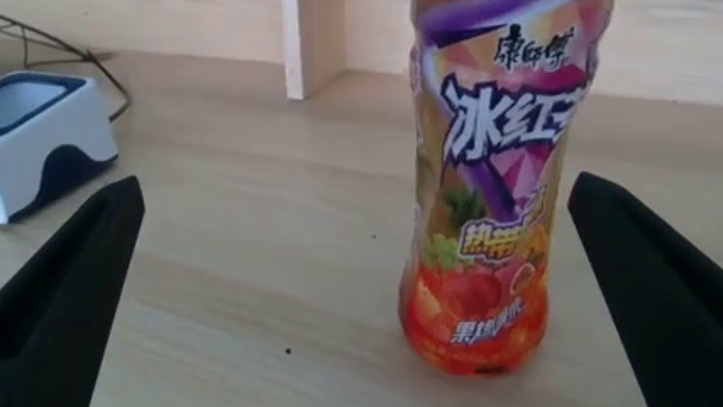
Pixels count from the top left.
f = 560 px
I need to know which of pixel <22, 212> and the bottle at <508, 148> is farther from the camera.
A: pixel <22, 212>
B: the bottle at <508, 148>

A: pixel <22, 212>

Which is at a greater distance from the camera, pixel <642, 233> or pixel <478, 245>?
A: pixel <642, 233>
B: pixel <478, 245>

B: pixel <478, 245>

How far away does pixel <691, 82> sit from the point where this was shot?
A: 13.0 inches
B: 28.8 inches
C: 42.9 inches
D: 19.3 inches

D: 19.3 inches

